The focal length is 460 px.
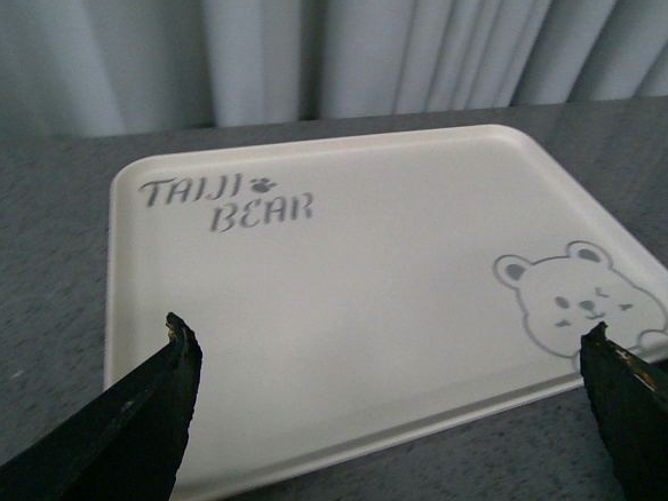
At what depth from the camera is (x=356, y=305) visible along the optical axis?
0.298 m

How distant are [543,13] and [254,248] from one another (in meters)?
0.373

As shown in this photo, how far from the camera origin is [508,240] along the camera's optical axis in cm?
35.7

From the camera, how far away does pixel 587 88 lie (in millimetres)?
565

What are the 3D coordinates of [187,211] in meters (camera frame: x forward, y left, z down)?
(0.351, 0.112, -0.030)

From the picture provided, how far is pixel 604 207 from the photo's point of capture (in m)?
0.404

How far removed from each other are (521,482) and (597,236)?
22.9 centimetres

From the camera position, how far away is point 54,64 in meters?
0.383

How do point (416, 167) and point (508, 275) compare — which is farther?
point (416, 167)

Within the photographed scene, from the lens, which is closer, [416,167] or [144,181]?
[144,181]

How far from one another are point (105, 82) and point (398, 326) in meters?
0.312

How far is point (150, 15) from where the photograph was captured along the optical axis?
37.3 cm

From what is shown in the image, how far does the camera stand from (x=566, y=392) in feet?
0.869

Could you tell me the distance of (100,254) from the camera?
31.5 cm

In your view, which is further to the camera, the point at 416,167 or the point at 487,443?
the point at 416,167

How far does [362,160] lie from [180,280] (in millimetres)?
204

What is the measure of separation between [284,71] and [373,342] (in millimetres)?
277

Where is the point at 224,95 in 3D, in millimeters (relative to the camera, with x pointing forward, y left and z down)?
(430, 102, -145)

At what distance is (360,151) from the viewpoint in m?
0.435

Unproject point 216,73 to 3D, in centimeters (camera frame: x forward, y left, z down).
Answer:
(41.8, 10.7, -16.1)

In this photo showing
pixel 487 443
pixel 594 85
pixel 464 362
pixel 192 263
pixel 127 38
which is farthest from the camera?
pixel 594 85

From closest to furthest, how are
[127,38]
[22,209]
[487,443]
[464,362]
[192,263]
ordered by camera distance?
[487,443], [464,362], [192,263], [22,209], [127,38]

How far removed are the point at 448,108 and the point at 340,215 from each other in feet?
0.760
